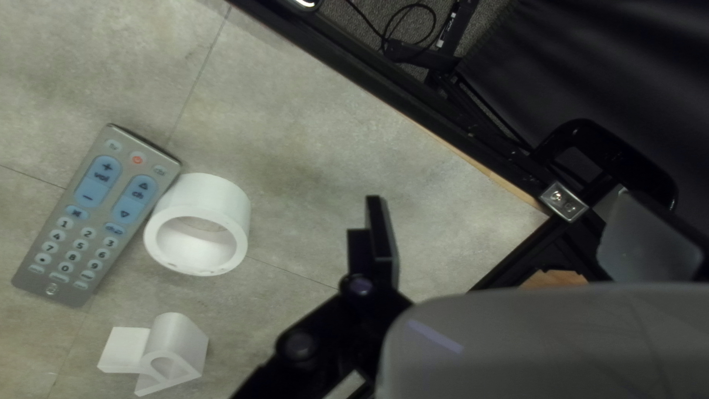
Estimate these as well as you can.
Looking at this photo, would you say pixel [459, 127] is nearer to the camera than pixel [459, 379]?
nope
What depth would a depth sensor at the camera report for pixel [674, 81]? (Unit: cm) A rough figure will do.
63
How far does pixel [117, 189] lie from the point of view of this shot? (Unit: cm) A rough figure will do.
26
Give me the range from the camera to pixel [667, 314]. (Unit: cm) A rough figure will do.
8
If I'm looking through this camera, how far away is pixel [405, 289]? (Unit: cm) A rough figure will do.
38
